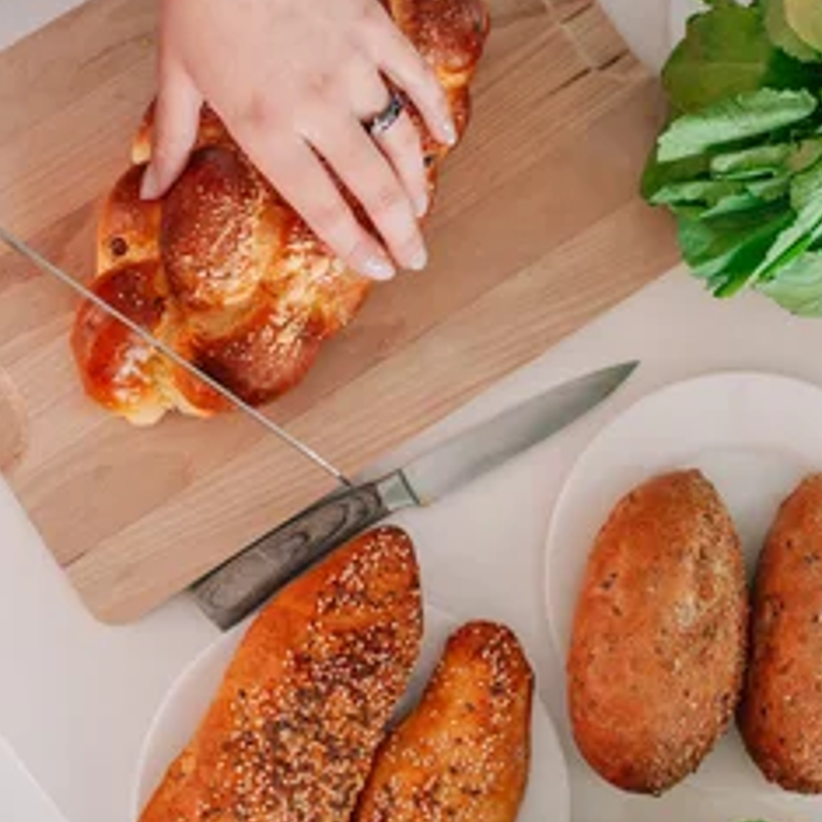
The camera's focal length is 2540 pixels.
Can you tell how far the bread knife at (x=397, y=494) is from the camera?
It's roughly 126.7 centimeters from the lens.

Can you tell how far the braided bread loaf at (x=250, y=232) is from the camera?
Its depth is about 123.2 centimeters.

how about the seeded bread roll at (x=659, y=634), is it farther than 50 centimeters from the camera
yes

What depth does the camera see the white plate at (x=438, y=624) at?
I'd estimate 127.3 centimeters.

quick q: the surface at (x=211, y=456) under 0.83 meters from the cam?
no

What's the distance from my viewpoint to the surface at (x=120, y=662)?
It's 128.3 centimeters away.

